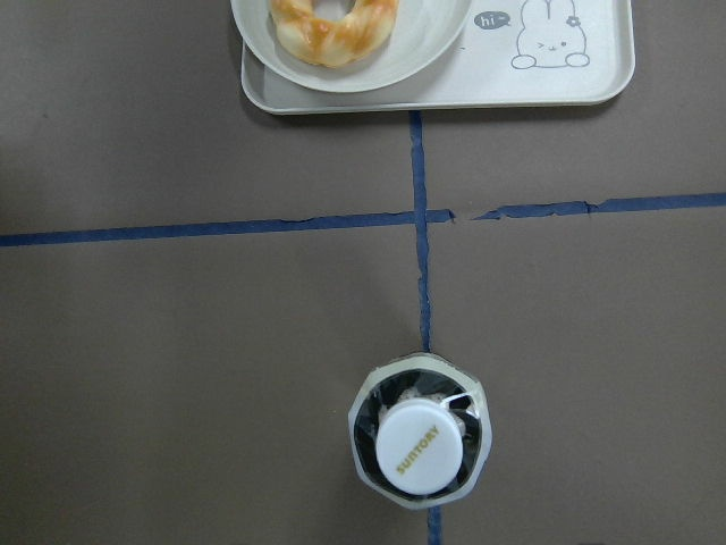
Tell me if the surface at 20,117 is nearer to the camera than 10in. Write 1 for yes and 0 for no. 0
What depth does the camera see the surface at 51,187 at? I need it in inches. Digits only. 17.6
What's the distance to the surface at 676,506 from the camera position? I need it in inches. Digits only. 14.1
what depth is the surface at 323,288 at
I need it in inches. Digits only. 16.1
